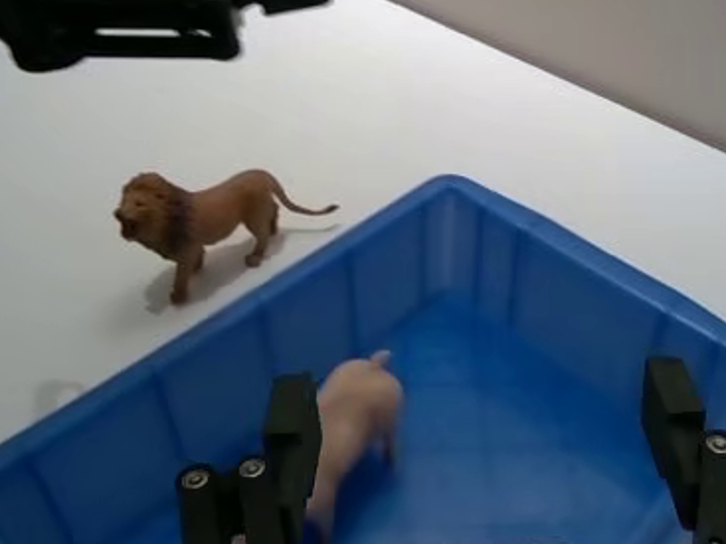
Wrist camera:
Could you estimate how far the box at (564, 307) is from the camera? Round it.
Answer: 35 cm
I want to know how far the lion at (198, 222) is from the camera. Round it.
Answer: 40 cm
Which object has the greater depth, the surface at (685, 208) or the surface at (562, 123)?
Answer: the surface at (562, 123)
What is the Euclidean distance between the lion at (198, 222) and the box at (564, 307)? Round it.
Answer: 18 cm
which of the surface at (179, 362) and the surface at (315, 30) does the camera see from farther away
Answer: the surface at (315, 30)
